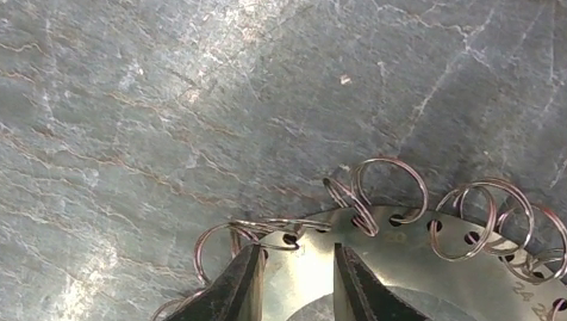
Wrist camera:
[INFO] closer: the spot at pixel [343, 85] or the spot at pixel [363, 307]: The spot at pixel [363, 307]
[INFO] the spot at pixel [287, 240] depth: 16.6cm
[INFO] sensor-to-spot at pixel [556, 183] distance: 14.1cm
